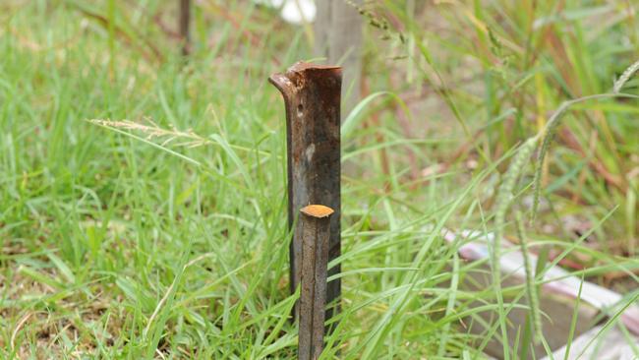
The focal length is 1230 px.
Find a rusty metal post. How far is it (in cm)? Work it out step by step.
Pixel: (312, 156)
Edge pixels: (308, 64), (327, 318)
Span in the image = sqrt((327 - 308)^2 + (318 - 64)^2) = 255 px
Actual span: about 32.0 cm
Distance from the camera = focal length * actual span / span in the image = 1230 * 32.0 / 255 = 154.4 cm
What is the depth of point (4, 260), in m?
1.973
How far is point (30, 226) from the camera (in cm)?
204.1
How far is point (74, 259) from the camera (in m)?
1.927
